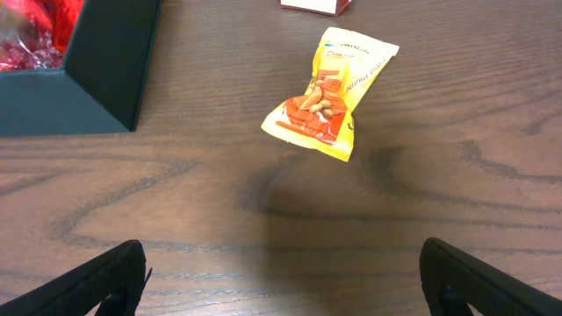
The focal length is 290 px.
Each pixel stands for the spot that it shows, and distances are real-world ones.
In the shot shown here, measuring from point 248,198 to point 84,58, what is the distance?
141mm

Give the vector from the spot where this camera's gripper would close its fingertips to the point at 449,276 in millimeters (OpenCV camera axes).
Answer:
(46, -2, -18)

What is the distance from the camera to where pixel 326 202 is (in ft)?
0.674

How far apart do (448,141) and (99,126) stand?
27.4 cm

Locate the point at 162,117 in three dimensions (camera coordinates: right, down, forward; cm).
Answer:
(-9.8, -3.3, 24.0)

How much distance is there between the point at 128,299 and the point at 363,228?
15.2cm

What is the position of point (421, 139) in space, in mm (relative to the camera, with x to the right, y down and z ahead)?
(112, -14, 221)

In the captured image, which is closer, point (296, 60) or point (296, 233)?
point (296, 233)

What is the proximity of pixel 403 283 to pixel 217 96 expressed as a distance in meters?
0.199

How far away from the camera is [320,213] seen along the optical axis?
0.203 m

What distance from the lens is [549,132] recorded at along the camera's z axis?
8.61 inches

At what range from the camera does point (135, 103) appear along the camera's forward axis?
24.1 cm

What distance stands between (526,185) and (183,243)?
0.817 ft

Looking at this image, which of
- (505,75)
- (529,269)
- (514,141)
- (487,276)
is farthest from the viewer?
(505,75)

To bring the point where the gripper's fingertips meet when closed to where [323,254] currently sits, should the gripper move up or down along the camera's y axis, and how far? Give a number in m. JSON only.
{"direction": "down", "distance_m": 0.031}

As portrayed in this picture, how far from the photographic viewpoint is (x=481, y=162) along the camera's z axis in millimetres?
212

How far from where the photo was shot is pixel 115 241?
0.201 metres

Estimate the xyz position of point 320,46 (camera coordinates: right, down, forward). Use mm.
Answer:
(35, -92, 239)

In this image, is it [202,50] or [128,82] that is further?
[202,50]

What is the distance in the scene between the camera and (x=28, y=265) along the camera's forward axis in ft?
0.647

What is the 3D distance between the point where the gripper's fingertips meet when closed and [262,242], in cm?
10.5

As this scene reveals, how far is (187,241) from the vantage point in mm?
199

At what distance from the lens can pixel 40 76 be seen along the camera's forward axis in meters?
0.162

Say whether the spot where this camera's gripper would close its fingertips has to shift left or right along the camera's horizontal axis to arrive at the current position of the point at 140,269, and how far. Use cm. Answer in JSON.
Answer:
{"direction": "left", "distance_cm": 4.6}

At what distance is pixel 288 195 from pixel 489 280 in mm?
150

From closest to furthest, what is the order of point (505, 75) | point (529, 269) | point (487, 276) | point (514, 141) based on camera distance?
point (487, 276), point (529, 269), point (514, 141), point (505, 75)

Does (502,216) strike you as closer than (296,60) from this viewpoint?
Yes
